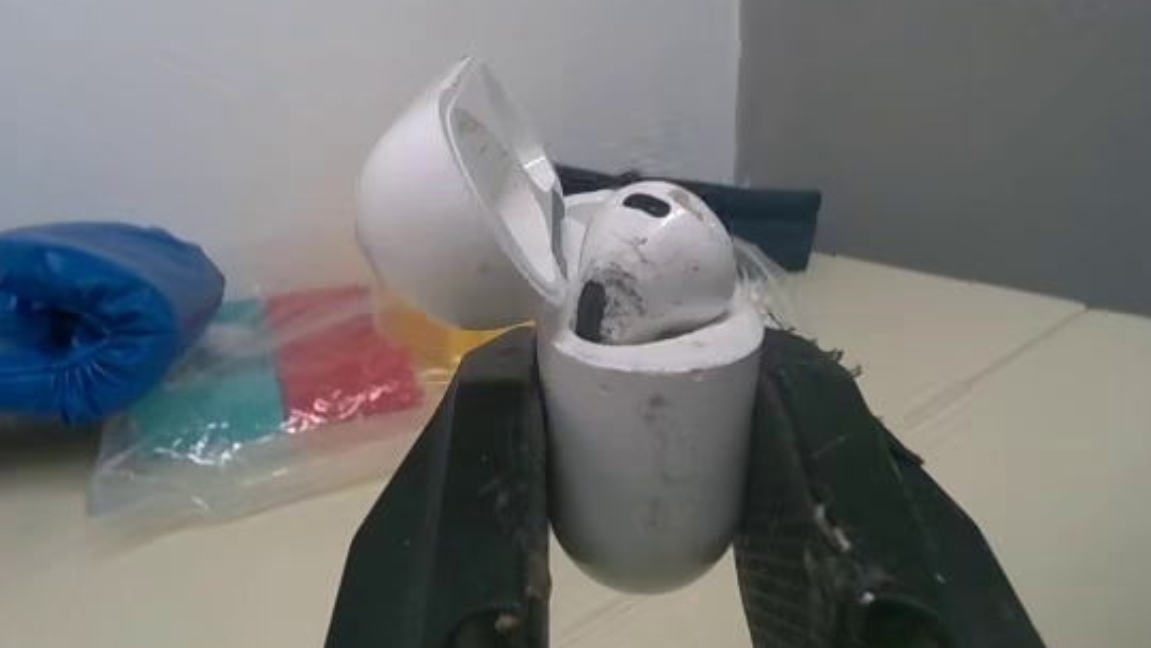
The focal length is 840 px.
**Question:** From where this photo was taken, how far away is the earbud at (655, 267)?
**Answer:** Approximately 7.3 cm.

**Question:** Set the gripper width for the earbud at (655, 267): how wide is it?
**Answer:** roughly 1.4 cm

